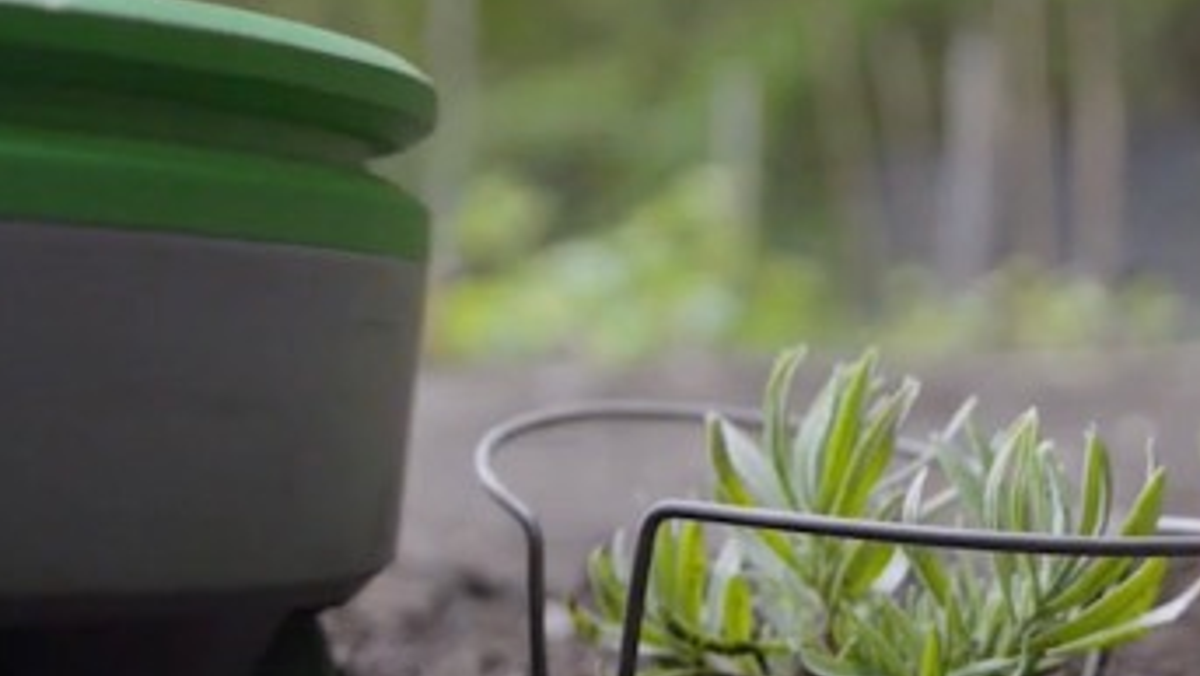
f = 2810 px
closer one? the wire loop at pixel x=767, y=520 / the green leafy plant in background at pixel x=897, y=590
the wire loop

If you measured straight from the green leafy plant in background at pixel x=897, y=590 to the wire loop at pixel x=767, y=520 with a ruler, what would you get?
6.2 cm

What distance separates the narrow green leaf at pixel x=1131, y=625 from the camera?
38.5 cm

